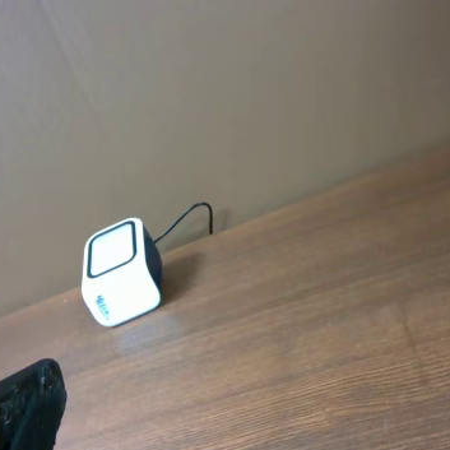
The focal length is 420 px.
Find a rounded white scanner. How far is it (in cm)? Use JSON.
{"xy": [121, 255], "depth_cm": 52.7}
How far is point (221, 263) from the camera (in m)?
0.559
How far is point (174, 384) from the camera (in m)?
0.387
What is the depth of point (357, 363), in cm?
32.2
